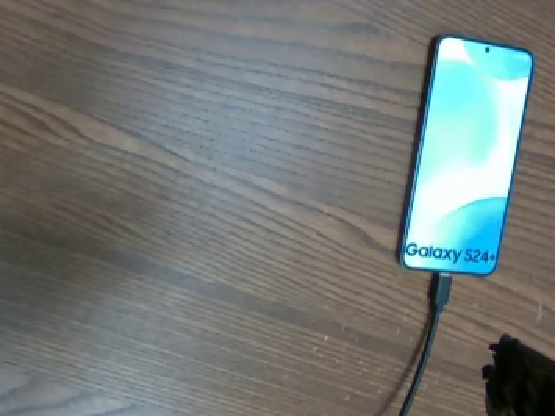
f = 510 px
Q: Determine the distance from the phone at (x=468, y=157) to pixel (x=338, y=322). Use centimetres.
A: 14.2 centimetres
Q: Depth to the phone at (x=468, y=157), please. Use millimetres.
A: 359 millimetres
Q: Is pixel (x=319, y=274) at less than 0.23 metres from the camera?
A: No
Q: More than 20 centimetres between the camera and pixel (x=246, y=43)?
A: Yes
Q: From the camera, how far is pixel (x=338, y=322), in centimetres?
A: 35.6 centimetres
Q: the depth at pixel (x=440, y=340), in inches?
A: 15.1 inches
